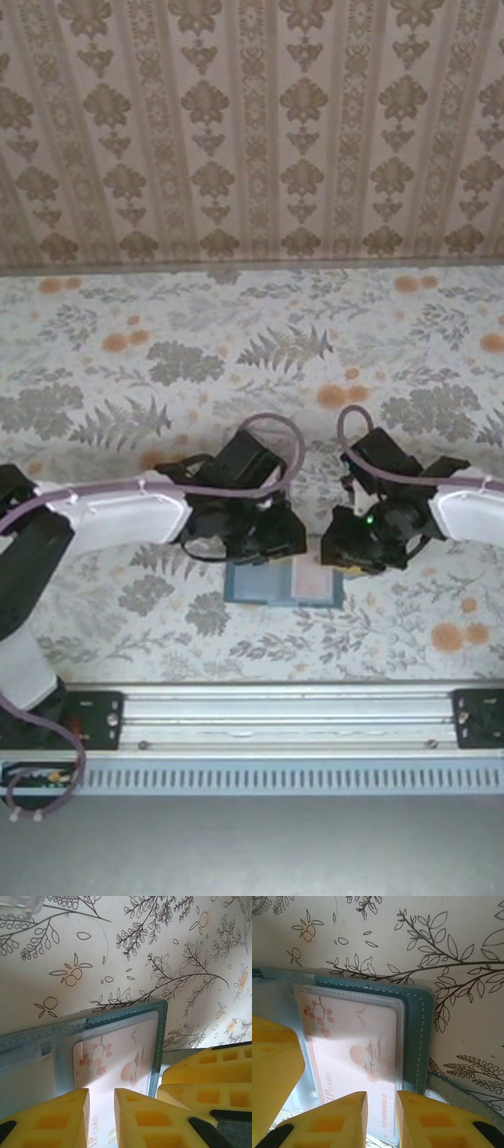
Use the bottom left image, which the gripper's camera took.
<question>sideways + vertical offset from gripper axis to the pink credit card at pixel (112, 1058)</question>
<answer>right by 0.006 m; up by 0.007 m</answer>
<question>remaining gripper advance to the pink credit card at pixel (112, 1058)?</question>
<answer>approx. 0.020 m</answer>
